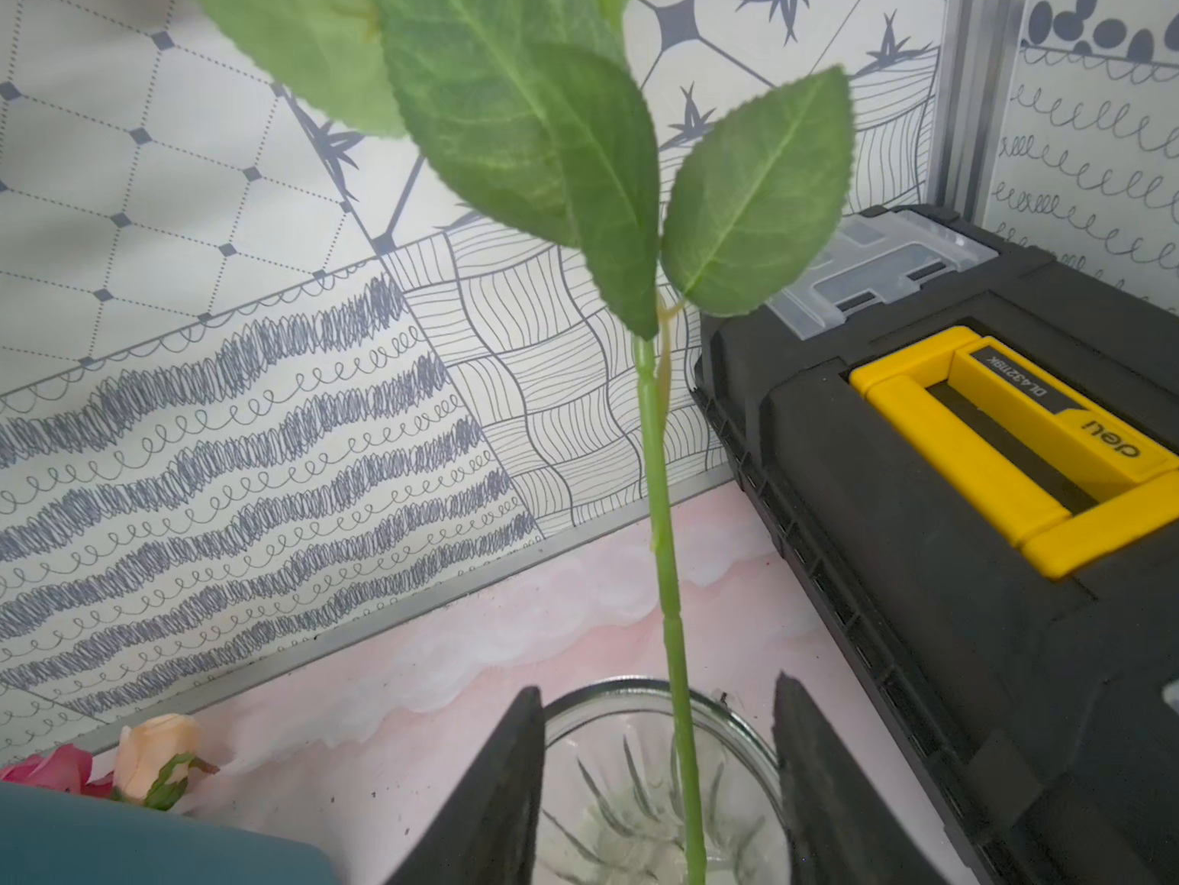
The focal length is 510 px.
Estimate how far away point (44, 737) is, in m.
0.441
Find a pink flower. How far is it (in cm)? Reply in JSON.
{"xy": [61, 773], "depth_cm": 32.7}
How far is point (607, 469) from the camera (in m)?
0.462
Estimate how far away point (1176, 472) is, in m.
0.188
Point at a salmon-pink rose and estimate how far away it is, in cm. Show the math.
Location: (158, 741)
Edges: (142, 723), (175, 800)
Span in the image = sqrt((175 - 142)^2 + (800 - 723)^2) = 84 px
Physical span ≈ 5.5 cm
Distance from the camera = focal length * physical span / span in the image = 510 * 5.5 / 84 = 33.4 cm
